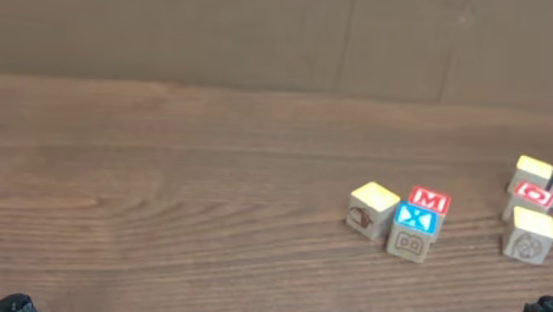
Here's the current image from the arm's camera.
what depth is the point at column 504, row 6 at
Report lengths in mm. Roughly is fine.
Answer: 599 mm
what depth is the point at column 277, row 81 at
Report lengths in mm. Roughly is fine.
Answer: 630 mm
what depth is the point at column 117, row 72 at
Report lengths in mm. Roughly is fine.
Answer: 616 mm
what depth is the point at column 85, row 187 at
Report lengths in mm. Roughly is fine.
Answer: 400 mm
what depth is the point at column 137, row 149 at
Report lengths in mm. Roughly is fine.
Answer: 460 mm
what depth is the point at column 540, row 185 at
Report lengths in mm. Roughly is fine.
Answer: 443 mm
